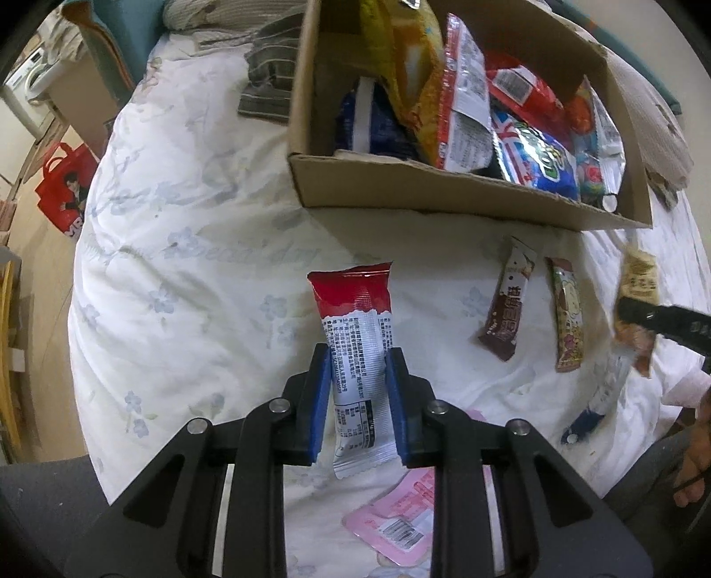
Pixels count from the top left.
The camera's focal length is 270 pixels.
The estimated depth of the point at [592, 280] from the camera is 7.4 inches.
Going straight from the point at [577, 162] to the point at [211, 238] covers 11.1 inches.
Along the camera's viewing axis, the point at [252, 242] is 6.4 inches out.
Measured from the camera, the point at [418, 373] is 6.1 inches away.
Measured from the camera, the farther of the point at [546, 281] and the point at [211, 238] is the point at [546, 281].
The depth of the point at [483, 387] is 6.1 inches.
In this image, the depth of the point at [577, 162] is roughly 6.0 inches.
